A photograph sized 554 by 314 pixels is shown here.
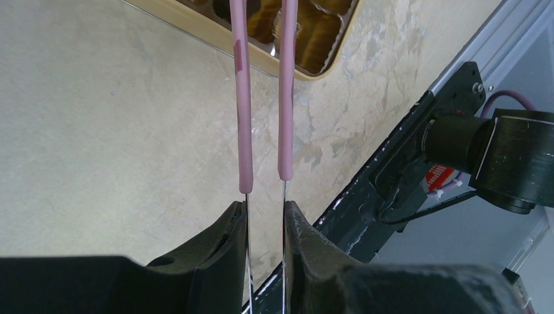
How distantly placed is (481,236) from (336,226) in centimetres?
36.1

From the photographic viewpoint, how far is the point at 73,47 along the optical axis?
17.2cm

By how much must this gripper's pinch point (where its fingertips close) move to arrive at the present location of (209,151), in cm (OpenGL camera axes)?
(-5.2, 3.2, -8.4)

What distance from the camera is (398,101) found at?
0.318m

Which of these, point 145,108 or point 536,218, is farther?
point 536,218

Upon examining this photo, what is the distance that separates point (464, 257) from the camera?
500 millimetres

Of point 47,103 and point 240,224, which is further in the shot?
point 47,103

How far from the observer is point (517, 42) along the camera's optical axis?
1.255ft

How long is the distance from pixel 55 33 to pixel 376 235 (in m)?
0.364

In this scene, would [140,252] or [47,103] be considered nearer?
[47,103]

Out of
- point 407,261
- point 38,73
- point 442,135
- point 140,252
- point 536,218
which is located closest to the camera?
point 38,73

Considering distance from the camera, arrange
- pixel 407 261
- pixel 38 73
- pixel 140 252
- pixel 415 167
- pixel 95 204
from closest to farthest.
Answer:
1. pixel 38 73
2. pixel 95 204
3. pixel 140 252
4. pixel 415 167
5. pixel 407 261

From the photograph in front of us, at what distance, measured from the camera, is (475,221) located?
1.580 feet

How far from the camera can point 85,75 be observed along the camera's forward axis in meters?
0.179

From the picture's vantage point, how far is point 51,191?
0.188 metres

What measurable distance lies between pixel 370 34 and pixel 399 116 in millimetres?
103

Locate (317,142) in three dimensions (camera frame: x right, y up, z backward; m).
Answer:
(0.036, 0.017, -0.281)

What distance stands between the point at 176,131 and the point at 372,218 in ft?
0.826

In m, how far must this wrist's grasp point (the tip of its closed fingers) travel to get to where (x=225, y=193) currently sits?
0.110

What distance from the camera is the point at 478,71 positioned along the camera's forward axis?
1.163 feet

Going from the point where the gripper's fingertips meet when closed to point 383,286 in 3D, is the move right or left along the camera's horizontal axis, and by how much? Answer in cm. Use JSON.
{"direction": "right", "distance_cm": 1.9}

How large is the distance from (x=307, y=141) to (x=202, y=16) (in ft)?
0.507

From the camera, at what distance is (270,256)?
0.969 ft

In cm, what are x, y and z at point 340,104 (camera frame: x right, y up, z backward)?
(5.9, 5.5, -28.1)

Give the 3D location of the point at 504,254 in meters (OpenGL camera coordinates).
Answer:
(0.468, -0.197, -0.581)

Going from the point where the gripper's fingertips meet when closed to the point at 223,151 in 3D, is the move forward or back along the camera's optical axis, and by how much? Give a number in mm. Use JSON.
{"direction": "forward", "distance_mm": 90}

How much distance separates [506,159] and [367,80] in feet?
0.465
